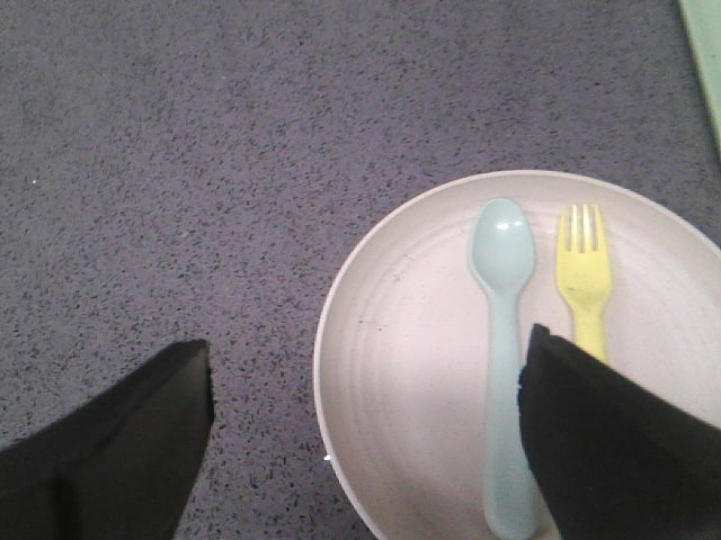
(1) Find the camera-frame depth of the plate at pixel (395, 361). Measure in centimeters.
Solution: 27.8
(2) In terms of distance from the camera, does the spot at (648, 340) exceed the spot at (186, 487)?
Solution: yes
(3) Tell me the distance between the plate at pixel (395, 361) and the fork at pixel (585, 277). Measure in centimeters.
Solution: 10.4
